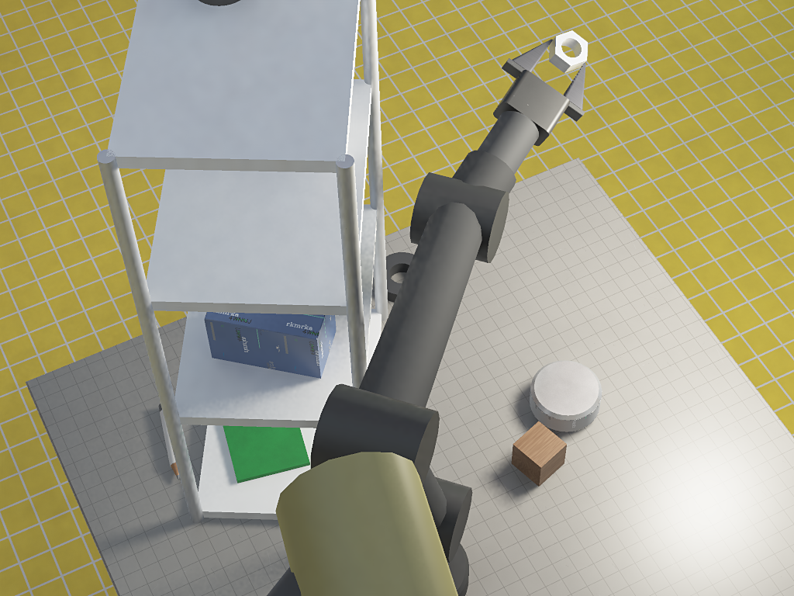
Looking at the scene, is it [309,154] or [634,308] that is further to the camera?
[634,308]

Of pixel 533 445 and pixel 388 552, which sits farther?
pixel 533 445

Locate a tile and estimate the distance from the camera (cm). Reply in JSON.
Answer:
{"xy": [264, 451], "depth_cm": 183.7}

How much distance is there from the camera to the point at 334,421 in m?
1.282

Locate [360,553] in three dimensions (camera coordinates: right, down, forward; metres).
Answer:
(-0.024, 0.164, 1.003)

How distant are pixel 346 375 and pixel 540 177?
22.33 inches

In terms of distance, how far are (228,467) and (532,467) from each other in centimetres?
35.5

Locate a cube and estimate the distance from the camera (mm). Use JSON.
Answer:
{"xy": [539, 453], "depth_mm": 1802}

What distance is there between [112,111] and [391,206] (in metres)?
0.635

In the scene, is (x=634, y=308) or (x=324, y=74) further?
(x=634, y=308)

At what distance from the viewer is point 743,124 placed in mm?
3176

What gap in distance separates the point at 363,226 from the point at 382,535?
0.806m

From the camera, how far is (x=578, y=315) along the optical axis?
197.1 cm

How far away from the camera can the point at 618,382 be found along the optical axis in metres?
1.911

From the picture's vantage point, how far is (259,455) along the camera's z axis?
183.4 centimetres

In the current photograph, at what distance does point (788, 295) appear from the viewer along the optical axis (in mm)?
2920

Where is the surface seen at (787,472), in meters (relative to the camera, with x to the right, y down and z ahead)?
(0.457, 0.205, 1.831)

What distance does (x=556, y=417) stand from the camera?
1.845m

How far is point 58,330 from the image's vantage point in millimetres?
2902
